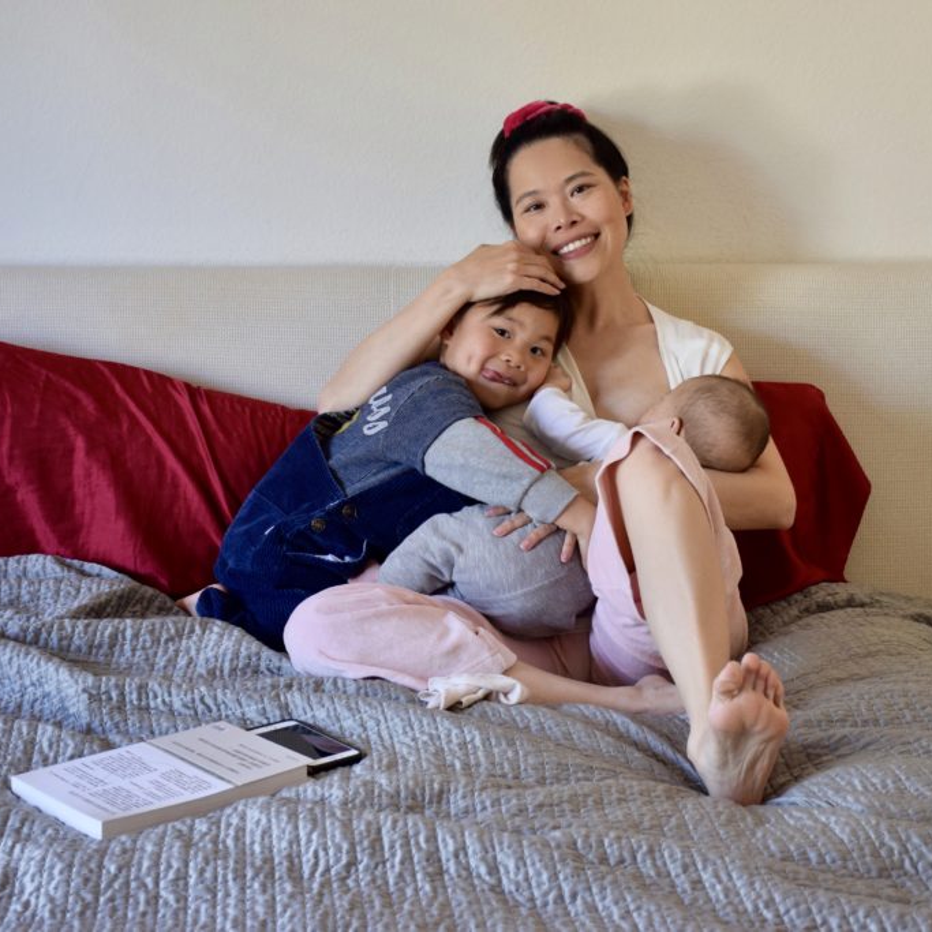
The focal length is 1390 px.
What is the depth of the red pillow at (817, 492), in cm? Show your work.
Edges: (806, 383), (779, 601)
Physical size across the line of sight: about 35.1 cm
Size in pixels = sqrt((806 - 779)^2 + (601 - 383)^2) = 220 px
Distance = focal length * physical size / size in pixels = 1390 * 35.1 / 220 = 221.8 cm
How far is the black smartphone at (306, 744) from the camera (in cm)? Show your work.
Edges: (248, 730), (364, 755)
Physical size across the line of sight: about 13.0 cm
Size in pixels = sqrt((364 - 248)^2 + (755 - 730)^2) = 119 px
Distance = focal length * physical size / size in pixels = 1390 * 13.0 / 119 = 151.8 cm
